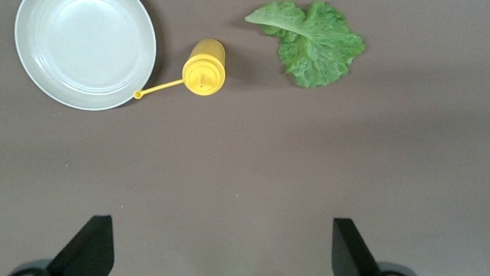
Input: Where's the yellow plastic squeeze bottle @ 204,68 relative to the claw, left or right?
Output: left
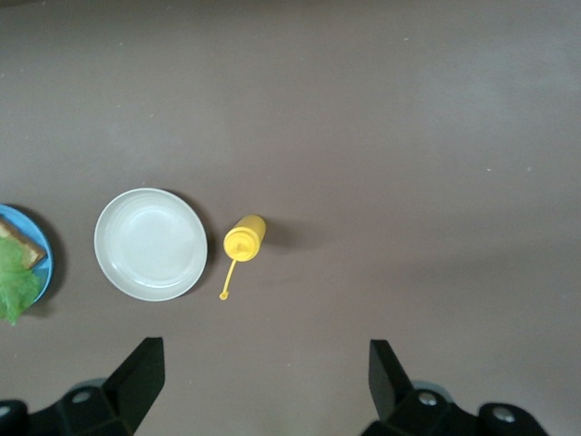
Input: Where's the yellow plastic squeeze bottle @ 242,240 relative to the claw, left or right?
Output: left
